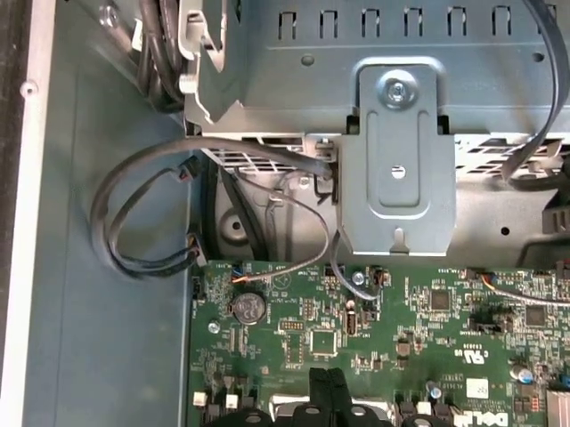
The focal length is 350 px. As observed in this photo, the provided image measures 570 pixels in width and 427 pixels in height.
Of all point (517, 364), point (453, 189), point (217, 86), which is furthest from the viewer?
point (517, 364)

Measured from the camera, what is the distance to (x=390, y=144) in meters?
0.15

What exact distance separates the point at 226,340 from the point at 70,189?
14.8cm

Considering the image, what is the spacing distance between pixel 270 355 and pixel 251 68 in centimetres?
17.2

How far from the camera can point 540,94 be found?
148mm

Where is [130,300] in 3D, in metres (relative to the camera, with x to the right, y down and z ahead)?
(-0.071, 0.038, 0.160)

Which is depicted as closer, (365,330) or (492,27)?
(492,27)

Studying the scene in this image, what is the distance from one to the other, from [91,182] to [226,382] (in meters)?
0.16

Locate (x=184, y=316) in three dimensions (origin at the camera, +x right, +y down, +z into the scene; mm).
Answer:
(-65, 64, 227)

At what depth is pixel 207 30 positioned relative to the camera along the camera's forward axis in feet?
0.35

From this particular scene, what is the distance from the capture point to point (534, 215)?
23.6cm

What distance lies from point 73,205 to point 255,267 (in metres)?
0.13

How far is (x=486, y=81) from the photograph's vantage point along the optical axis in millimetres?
149

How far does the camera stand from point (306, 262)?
0.693 feet

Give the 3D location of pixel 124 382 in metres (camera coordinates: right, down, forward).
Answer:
(-0.072, 0.074, 0.156)

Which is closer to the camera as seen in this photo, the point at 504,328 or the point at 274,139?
the point at 274,139

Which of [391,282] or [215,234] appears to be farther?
[215,234]

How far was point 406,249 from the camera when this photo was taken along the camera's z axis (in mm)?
147

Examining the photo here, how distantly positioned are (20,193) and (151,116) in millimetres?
94

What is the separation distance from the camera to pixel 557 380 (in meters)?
0.22

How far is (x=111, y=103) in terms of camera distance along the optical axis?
14.4cm

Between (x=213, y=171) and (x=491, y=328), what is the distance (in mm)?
207

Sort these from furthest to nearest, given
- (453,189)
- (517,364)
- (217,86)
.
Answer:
(517,364), (453,189), (217,86)
